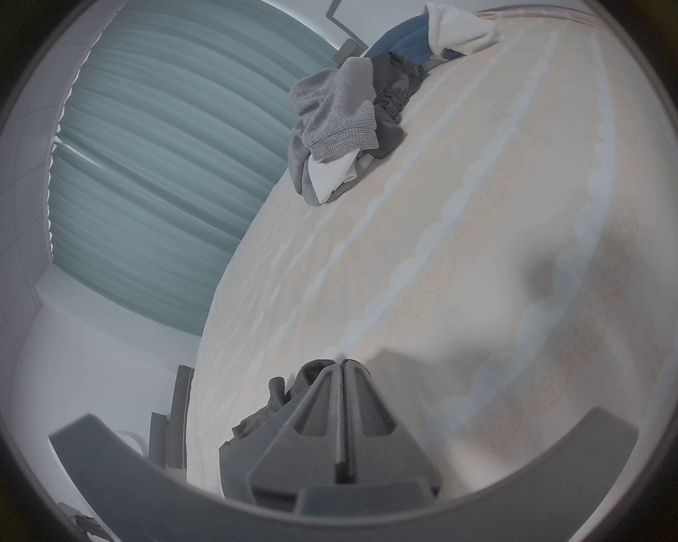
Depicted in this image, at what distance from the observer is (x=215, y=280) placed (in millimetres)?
1680

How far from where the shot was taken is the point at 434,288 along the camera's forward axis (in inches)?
3.79

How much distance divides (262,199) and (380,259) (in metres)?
1.501

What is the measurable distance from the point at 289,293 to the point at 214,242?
1.643 m

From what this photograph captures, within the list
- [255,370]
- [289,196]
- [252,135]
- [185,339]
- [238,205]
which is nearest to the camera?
[255,370]

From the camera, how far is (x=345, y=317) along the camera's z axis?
0.140m

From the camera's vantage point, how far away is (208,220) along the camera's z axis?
1323 millimetres

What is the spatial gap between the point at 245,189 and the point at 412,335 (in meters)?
1.567

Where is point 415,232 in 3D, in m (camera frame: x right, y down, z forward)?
(0.054, -0.027, 0.122)

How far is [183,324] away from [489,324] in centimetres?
281.3

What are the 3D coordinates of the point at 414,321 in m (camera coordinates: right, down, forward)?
(0.043, 0.028, 0.097)

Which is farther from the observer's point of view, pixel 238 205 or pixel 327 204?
pixel 238 205

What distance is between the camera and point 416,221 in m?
0.124

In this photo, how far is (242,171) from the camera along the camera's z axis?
1.188m

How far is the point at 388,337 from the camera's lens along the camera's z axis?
105 mm

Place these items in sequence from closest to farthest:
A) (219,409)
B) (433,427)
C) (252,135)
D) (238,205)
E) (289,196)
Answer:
(433,427)
(219,409)
(289,196)
(252,135)
(238,205)

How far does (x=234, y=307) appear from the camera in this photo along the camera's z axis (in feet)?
1.531

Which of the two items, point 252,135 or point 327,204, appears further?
point 252,135

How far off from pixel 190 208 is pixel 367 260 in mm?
1711

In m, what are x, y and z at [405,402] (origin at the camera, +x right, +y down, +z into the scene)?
(0.035, 0.069, 0.080)

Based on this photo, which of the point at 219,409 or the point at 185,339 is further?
the point at 185,339

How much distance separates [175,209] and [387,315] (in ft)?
5.989

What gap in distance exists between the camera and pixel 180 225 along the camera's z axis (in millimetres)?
1257
